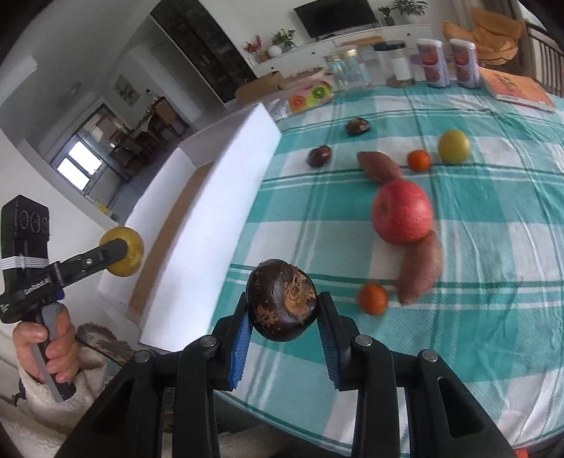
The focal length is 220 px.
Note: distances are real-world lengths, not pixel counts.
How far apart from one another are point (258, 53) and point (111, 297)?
3.205 m

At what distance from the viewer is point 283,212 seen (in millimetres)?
346

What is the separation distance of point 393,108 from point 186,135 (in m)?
3.898

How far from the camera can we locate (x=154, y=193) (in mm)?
509

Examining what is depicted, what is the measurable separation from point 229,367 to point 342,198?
27.6 cm

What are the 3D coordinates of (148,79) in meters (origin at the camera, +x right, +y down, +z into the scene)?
(-2.528, -2.880, 2.975)

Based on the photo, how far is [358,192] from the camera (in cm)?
29.8

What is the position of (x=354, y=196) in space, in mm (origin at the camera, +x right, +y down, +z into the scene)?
(100, -45, 296)

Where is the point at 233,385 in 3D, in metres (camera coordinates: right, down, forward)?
(-0.017, 0.053, 0.062)

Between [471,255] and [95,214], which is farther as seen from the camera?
[95,214]

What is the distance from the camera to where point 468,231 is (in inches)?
7.36

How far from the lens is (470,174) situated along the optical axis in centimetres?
21.8

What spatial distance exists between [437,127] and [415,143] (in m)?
0.067

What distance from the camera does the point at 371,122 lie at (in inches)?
14.81

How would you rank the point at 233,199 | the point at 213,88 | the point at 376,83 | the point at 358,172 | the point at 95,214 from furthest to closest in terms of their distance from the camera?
1. the point at 213,88
2. the point at 95,214
3. the point at 376,83
4. the point at 233,199
5. the point at 358,172

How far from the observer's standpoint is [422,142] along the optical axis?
0.290 metres

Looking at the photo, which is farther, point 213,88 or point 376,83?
point 213,88

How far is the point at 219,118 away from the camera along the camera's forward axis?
2956 millimetres

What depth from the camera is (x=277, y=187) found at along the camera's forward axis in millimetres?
389

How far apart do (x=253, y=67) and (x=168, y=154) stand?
2.009 meters

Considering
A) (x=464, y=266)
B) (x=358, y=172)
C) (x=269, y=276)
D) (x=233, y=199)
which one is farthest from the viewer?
(x=233, y=199)

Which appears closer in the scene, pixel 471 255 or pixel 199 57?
pixel 471 255

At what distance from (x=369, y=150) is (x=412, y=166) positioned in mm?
93
